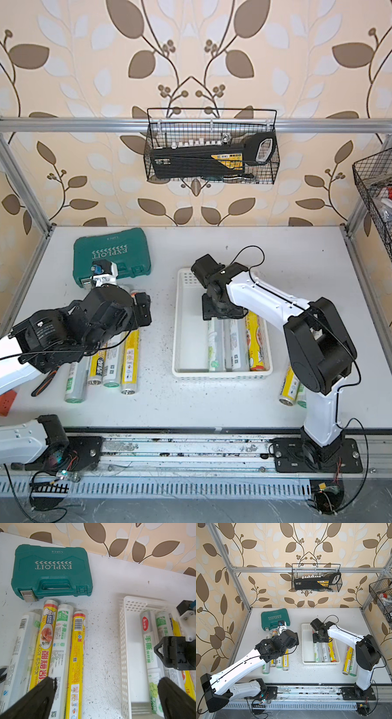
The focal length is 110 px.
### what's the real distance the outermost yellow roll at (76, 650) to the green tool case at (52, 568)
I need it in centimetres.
26.9 centimeters

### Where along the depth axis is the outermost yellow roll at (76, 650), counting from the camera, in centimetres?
31.1 centimeters

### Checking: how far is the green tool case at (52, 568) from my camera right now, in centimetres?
38.5 centimeters

